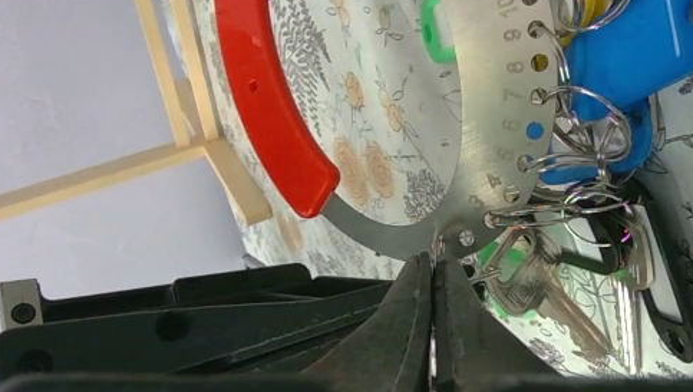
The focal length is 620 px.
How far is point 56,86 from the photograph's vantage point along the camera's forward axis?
2.476 feet

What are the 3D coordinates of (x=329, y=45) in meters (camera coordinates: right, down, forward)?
(-0.007, -0.073, 0.304)

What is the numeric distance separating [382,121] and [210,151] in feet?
1.275

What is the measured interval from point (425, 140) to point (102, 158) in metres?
0.620

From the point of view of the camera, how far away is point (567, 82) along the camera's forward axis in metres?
0.138

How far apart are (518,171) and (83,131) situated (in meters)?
0.713

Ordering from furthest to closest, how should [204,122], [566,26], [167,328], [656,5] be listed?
[204,122]
[167,328]
[566,26]
[656,5]

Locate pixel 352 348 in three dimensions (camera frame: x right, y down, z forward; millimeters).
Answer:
(1, 22, 91)

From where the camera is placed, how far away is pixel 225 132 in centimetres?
63.5

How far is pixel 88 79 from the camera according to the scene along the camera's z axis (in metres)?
0.766

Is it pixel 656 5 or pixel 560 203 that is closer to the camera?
pixel 656 5

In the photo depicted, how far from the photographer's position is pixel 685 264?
0.140 metres

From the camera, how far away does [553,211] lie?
0.153 metres

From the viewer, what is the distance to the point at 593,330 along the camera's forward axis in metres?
0.183

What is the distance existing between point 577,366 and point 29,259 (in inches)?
27.78

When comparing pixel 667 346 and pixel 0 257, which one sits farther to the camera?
pixel 0 257

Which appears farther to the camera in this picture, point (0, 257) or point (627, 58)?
point (0, 257)

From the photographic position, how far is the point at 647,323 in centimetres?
15.8

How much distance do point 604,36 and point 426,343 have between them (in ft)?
0.261

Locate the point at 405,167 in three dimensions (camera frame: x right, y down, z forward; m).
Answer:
(0.026, -0.013, 0.271)

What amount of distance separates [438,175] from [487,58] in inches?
4.02

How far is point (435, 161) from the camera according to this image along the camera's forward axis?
0.242 meters

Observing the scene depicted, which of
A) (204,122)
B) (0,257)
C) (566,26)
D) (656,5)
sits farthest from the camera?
(0,257)
